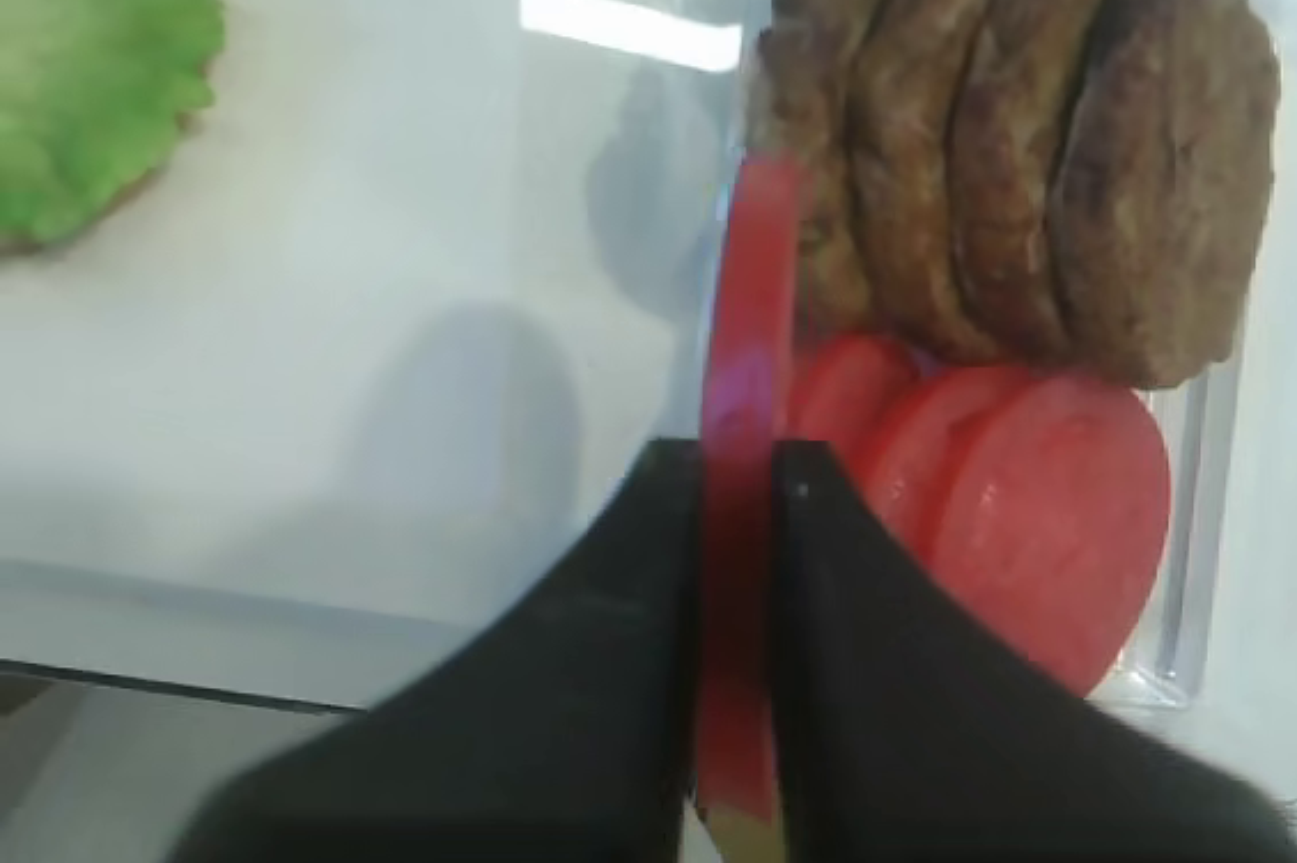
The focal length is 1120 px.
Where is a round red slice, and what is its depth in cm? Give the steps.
Position in the image: (747, 375)
Endpoints: (728, 805), (756, 161)
Apparent size = √((756 − 728)² + (805 − 161)²) = 645 px
Actual size ≈ 7.1 cm
Distance = focal length × actual size / apparent size = 1120 × 7.1 / 645 = 12.3 cm
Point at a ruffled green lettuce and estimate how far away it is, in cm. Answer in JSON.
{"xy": [109, 8], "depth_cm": 23.6}
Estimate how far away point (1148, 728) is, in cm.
29.0
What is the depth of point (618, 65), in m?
0.270
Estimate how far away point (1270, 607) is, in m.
0.293
